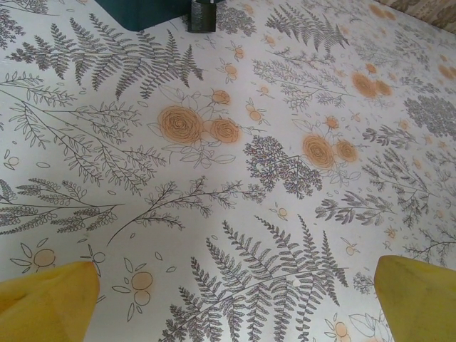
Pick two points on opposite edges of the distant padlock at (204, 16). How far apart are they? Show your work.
Actual span ≈ 3.2 cm
Edge pixels: (187, 16), (216, 16)
Apparent span = 216 - 187 = 29 px
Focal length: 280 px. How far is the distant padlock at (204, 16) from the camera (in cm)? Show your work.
Depth = focal length * actual span / apparent span = 280 * 3.2 / 29 = 30.9 cm
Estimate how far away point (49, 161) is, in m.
0.187
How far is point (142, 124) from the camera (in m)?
0.228
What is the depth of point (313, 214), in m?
0.254
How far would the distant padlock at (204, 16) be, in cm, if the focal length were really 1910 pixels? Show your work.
Depth = focal length * actual span / apparent span = 1910 * 3.2 / 29 = 210.8 cm
